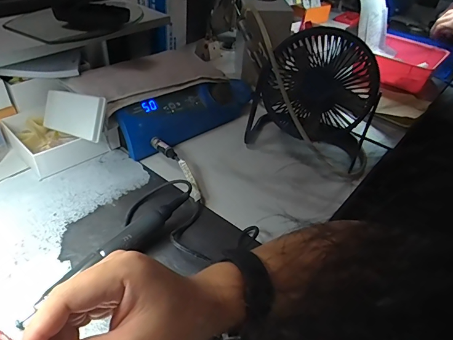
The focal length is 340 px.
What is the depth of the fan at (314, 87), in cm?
54.7
